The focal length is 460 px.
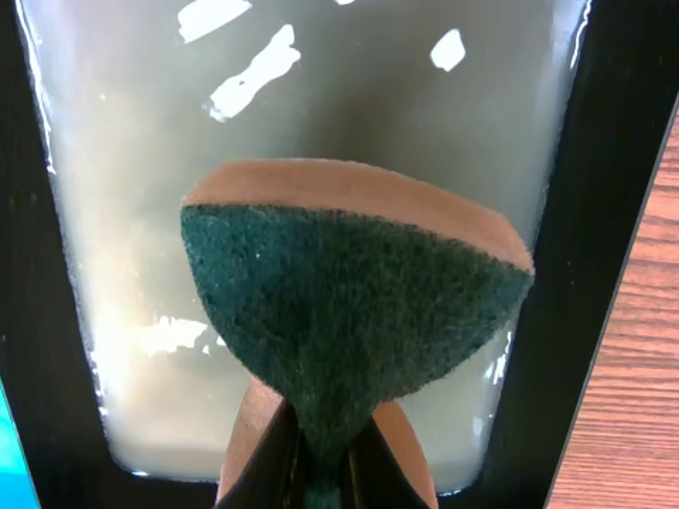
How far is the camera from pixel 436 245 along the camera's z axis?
0.067 meters

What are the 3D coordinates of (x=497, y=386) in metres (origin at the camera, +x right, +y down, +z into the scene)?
(0.065, 0.055, 0.192)

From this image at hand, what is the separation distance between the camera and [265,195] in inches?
2.67

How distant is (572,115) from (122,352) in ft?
0.618

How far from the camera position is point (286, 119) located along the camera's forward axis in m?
0.149

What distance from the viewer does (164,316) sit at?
0.589 feet

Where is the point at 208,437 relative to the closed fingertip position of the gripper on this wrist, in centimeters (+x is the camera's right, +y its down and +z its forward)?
(-5.6, 4.9, 11.2)

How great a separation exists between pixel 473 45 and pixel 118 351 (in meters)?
0.175

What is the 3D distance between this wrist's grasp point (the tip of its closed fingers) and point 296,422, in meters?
0.015

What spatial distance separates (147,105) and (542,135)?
0.129 m

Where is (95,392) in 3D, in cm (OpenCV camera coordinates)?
(-10.6, 6.0, 19.5)

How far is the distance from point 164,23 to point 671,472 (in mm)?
279

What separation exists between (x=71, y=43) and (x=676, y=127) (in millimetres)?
195

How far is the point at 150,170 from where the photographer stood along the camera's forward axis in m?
0.156

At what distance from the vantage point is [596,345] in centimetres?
13.8

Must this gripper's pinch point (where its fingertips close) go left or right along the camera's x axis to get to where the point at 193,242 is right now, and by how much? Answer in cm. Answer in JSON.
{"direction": "left", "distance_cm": 1.9}

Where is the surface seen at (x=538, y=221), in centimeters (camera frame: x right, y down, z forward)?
(6.9, -1.2, 16.2)

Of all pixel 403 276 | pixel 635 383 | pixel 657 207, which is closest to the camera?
pixel 403 276

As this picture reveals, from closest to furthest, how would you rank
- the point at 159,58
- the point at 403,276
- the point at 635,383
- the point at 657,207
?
the point at 403,276
the point at 159,58
the point at 657,207
the point at 635,383

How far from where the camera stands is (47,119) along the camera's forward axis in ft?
0.486

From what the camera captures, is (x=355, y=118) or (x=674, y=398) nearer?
(x=355, y=118)

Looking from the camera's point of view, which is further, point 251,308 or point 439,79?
point 439,79

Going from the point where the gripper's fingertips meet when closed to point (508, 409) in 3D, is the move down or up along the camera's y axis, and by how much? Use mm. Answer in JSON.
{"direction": "down", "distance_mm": 28}

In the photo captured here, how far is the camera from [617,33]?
127 mm

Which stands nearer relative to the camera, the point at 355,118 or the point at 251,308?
the point at 251,308

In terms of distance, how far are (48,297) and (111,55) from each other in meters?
0.088

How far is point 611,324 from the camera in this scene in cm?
18.2
